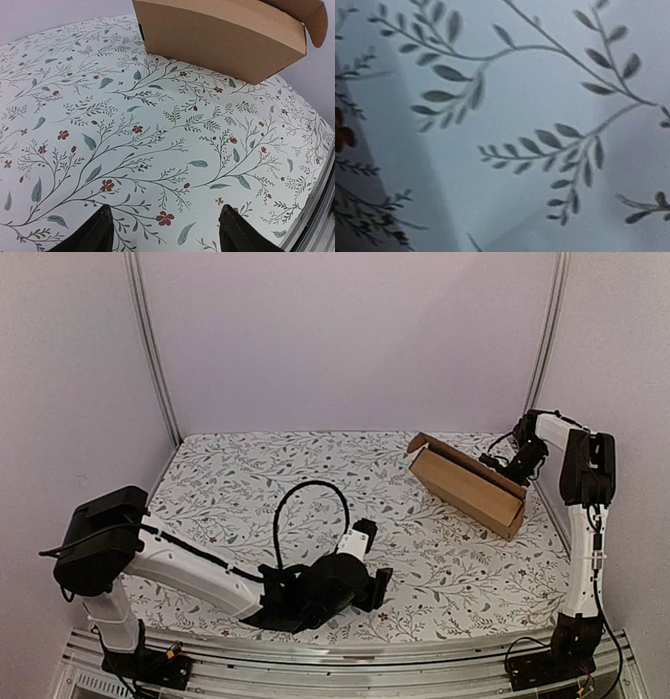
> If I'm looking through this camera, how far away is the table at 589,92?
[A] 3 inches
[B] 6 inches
A
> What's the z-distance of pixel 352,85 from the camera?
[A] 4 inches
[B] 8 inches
A
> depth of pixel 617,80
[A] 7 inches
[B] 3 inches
B
